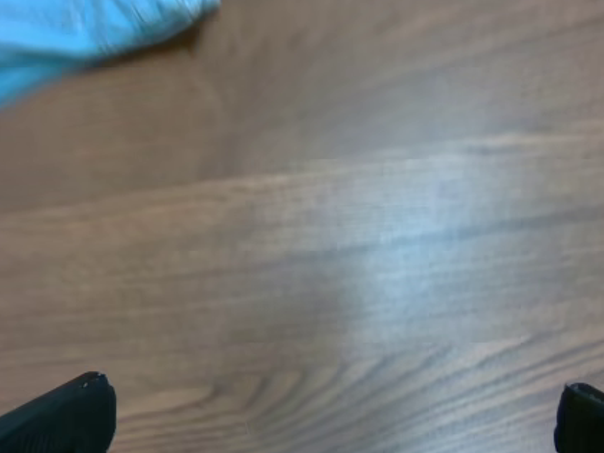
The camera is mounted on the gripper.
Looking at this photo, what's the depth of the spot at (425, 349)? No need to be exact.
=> Estimated at 36 cm.
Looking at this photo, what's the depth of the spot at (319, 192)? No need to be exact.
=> Estimated at 38 cm.
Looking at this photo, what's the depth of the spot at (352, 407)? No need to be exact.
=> Estimated at 35 cm.
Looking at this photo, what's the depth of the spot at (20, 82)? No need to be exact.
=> Estimated at 42 cm.
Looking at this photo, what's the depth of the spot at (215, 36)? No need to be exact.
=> Estimated at 42 cm.
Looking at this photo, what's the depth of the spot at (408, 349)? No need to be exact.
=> Estimated at 36 cm.
